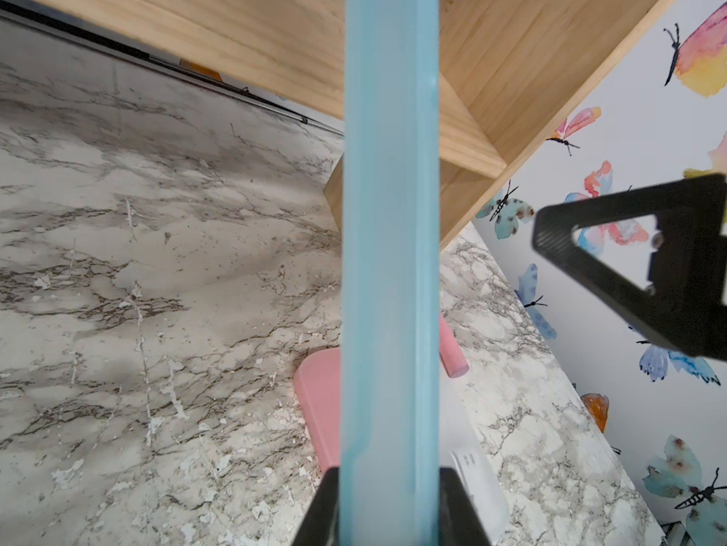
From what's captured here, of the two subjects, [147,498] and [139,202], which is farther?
[139,202]

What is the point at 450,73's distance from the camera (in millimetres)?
346

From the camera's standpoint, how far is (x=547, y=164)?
26.31 inches

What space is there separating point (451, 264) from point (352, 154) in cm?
52.7

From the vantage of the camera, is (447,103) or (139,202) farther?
(139,202)

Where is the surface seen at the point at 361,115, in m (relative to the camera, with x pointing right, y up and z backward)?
(0.000, 0.031, -0.076)

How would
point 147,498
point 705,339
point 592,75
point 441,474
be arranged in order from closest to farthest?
point 441,474 < point 705,339 < point 147,498 < point 592,75

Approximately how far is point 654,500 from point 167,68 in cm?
91.9

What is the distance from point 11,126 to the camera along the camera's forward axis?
0.326 meters

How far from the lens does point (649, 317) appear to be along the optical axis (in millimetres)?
118

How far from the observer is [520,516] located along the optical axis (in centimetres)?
35.9

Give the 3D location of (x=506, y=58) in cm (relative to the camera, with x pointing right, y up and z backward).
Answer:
(12.1, 16.8, -29.9)

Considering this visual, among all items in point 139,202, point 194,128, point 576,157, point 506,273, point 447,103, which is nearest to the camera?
point 447,103

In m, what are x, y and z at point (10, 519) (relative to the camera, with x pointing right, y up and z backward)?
(-0.178, -0.117, -0.194)

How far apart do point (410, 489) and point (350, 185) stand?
5.7 cm

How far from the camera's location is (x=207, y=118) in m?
0.472

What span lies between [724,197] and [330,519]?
0.499 feet

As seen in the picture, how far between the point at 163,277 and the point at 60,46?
0.293 metres

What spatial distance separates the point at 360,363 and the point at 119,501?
9.04 inches

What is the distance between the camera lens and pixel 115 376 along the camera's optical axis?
254mm

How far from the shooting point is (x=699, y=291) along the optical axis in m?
0.118

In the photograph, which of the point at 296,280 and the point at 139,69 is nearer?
the point at 296,280

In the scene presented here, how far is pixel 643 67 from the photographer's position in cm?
55.7
